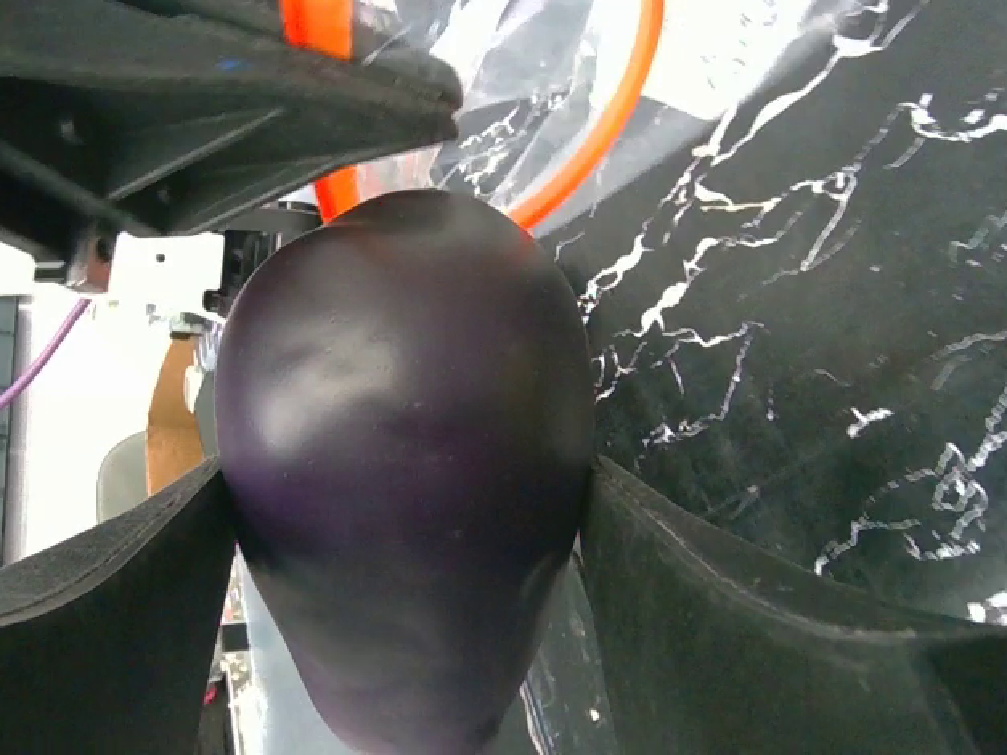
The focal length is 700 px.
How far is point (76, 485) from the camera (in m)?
2.136
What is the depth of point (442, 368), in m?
0.108
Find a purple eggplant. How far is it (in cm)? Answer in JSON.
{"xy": [405, 378], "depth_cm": 10.8}
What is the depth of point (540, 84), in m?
0.412
